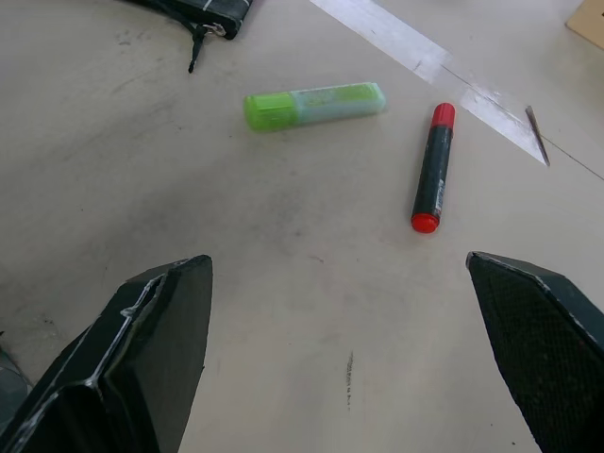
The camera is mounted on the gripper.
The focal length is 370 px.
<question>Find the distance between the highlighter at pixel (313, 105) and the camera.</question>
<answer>Depth: 23 cm.</answer>
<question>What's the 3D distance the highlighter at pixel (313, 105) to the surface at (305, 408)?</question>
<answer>It comes to 17 cm.</answer>
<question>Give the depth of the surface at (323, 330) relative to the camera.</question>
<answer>Close to 18 cm.</answer>
